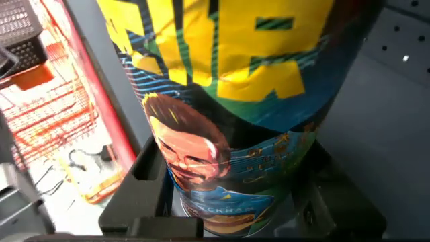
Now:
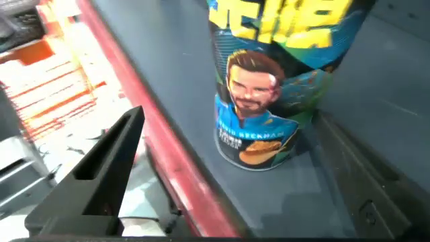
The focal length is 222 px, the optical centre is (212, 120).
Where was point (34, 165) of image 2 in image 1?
[22, 192]
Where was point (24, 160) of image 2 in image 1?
[11, 188]
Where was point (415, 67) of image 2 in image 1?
[384, 100]
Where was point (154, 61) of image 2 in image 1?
[132, 95]
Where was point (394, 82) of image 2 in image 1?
[362, 115]
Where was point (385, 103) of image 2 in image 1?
[351, 138]
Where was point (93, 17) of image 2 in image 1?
[80, 50]
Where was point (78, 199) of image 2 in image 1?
on the gripper
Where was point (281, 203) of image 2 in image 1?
out of view
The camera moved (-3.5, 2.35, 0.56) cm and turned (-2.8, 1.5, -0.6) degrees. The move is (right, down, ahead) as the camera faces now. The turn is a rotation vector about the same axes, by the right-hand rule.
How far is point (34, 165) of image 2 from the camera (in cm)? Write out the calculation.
Same point in image 1: (22, 192)
Lens distortion: small
Corrected for the turn = (22, 192) rotated by (2.8, -1.5, 0.6) degrees = (14, 180)
Disparity in x = 14 - 34 = -20 px
Pixels from centre = 14 - 212 = -198 px
Depth = (focal length * move right - pixels from centre * move ahead) / disparity = (222 * (-3.5) - (-198) * 0.56) / (-20) = (-777 - (-110.88)) / (-20) = -666.12 / (-20) = 33.3 cm
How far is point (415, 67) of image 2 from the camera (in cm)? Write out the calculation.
Same point in image 1: (384, 100)
Lens distortion: small
Corrected for the turn = (384, 100) rotated by (2.8, -1.5, 0.6) degrees = (376, 91)
Disparity in x = 376 - 415 = -39 px
Pixels from centre = 376 - 212 = 164 px
Depth = (focal length * move right - pixels from centre * move ahead) / disparity = (222 * (-3.5) - 164 * 0.56) / (-39) = (-777 - 91.84) / (-39) = -868.84 / (-39) = 22.3 cm
